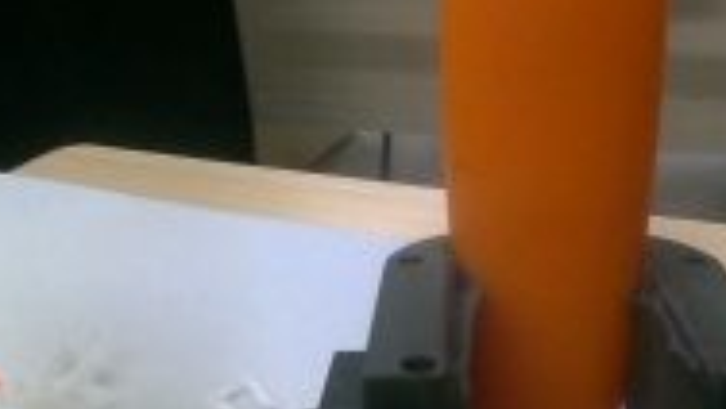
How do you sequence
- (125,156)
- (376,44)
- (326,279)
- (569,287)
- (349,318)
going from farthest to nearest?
(376,44) → (125,156) → (326,279) → (349,318) → (569,287)

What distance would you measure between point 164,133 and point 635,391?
1.396 m

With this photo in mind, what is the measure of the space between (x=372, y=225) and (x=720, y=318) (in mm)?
450

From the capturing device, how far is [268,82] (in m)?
1.862

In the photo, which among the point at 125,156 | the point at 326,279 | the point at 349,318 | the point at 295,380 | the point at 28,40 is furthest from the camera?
the point at 28,40

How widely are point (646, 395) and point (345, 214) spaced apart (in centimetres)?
46.3

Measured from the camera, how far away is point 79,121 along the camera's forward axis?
140.0 centimetres

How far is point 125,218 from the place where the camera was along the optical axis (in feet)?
1.801

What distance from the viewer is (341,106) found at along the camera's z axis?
178.7 cm

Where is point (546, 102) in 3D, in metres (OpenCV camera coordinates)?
(0.018, -0.010, 0.080)

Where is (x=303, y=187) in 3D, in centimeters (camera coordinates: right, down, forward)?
(-3.9, -1.1, 59.3)

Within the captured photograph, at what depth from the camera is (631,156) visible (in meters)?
0.084

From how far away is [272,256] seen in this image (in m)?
0.473

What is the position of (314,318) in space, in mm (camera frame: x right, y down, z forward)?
(-22, 55, 409)

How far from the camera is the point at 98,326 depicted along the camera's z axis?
434mm

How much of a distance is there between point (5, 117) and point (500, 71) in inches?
54.69

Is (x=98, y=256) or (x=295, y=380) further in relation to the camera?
(x=98, y=256)

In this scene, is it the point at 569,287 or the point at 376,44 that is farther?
the point at 376,44

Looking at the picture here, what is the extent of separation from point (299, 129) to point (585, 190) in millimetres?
1807

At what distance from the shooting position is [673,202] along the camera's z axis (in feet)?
5.063

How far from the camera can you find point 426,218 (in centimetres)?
52.8

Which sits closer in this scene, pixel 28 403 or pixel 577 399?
pixel 577 399

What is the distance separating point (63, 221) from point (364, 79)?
3.994ft
